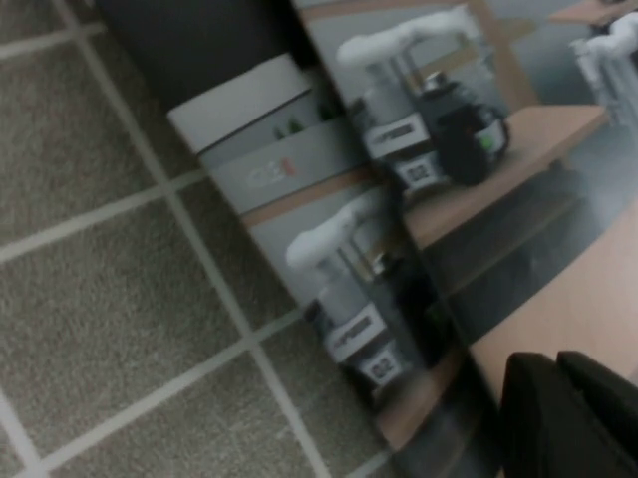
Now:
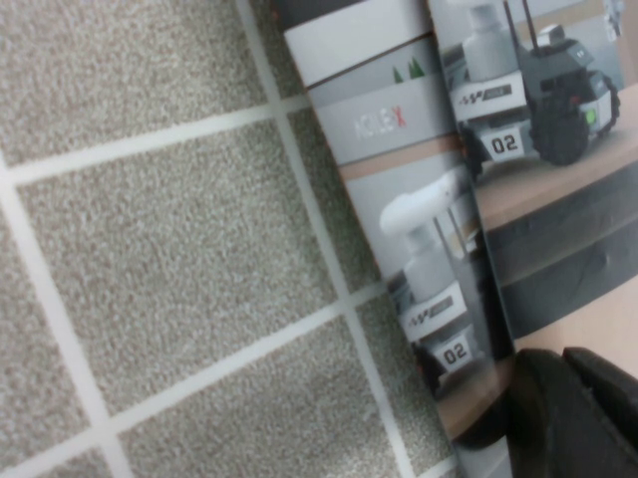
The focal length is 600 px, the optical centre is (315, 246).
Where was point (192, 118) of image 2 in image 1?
[89, 208]
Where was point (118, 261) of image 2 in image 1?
[34, 333]
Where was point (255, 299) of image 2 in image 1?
[162, 348]
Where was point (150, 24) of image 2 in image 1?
[43, 143]
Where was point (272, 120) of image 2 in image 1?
[163, 198]
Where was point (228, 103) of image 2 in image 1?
[120, 191]
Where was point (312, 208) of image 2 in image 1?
[208, 264]
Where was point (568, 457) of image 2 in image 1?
on the gripper
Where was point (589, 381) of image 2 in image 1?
on the gripper
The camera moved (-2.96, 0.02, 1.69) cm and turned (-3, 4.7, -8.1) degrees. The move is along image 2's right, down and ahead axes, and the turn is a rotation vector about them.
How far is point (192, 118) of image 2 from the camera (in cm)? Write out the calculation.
Same point in image 1: (89, 208)
Lens distortion: small
Without the rotation = (89, 208) rotated by (3, -4.7, 8.1) degrees = (40, 138)
Parallax in x = 40 - 192 = -152 px
Pixels from centre = 40 - 315 = -275 px
Depth = (focal length * move right - pixels from centre * move ahead) / parallax = (600 * (-2.96) - (-275) * 1.69) / (-152) = (-1776 - (-464.75)) / (-152) = -1311.25 / (-152) = 8.6 cm
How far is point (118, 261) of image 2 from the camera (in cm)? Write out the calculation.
Same point in image 1: (34, 333)
Lens distortion: small
Without the rotation = (34, 333) rotated by (3, -4.7, 8.1) degrees = (-35, 259)
Parallax in x = -35 - 118 = -153 px
Pixels from centre = -35 - 315 = -350 px
Depth = (focal length * move right - pixels from centre * move ahead) / parallax = (600 * (-2.96) - (-350) * 1.69) / (-153) = (-1776 - (-591.5)) / (-153) = -1184.5 / (-153) = 7.7 cm
